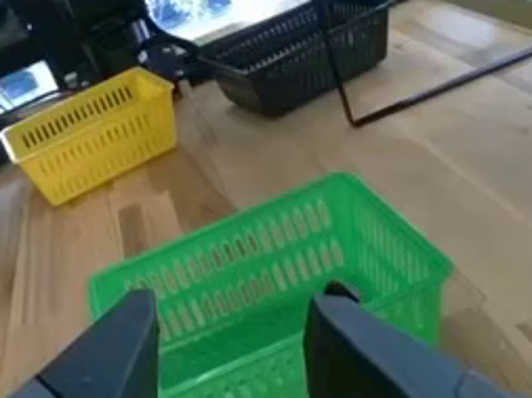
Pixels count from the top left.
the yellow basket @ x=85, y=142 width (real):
8.1 cm
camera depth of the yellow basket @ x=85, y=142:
58.7 cm
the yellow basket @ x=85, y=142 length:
14.1 cm
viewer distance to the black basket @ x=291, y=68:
60.1 cm
